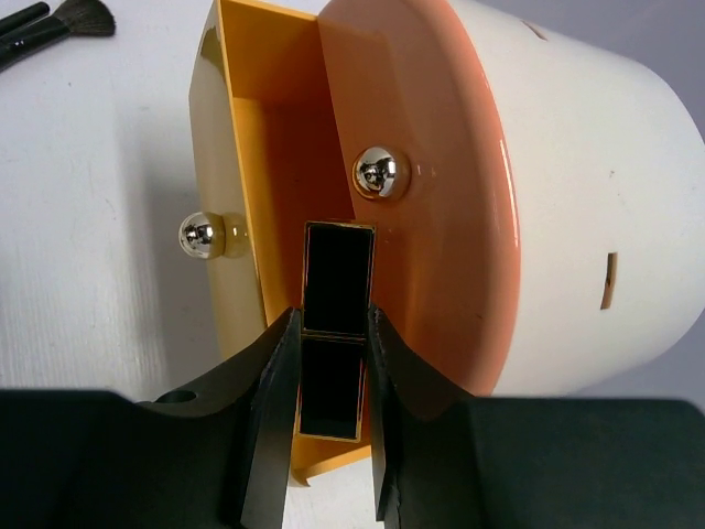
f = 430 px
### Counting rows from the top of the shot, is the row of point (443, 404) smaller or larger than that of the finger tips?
larger

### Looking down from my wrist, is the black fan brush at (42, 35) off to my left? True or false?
true

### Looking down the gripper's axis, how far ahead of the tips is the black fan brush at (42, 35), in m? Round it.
0.25 m

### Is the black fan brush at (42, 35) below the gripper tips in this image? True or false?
false

